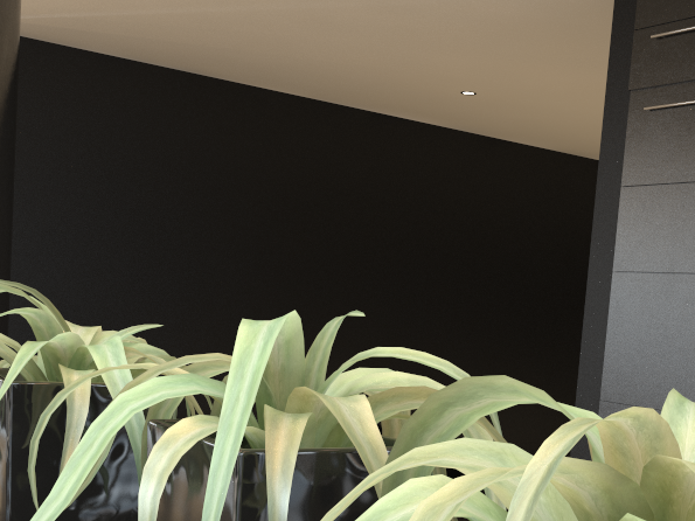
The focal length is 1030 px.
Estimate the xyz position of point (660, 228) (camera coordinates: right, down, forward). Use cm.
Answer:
(121, -13, 399)

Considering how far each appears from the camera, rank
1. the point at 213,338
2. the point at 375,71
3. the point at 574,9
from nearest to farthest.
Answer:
1. the point at 574,9
2. the point at 375,71
3. the point at 213,338

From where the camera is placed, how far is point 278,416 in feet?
2.07

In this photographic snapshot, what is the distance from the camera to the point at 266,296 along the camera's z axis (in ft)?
24.3

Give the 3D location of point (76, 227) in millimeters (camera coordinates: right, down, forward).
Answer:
(-1692, -193, 6701)

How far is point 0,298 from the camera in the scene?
293 centimetres

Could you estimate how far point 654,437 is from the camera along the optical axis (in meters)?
0.37

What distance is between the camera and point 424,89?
6.95 m

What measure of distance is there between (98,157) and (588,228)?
14.3 feet

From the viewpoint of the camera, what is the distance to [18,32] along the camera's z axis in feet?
10.0

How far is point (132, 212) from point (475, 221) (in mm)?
2859

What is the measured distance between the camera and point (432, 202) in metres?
8.18

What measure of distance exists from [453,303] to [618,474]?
7973 mm

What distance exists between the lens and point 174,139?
705cm

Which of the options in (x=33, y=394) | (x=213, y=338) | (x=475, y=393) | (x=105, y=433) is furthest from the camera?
(x=213, y=338)

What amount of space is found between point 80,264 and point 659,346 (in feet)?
13.2

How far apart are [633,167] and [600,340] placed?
70 cm

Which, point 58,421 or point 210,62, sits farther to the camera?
point 210,62

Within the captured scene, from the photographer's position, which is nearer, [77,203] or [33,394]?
[33,394]

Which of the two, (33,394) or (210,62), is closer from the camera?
(33,394)

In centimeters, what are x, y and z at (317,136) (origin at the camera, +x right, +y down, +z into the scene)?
(-21, -87, 762)

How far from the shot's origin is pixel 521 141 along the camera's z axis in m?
8.60

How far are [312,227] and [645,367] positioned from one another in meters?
3.95
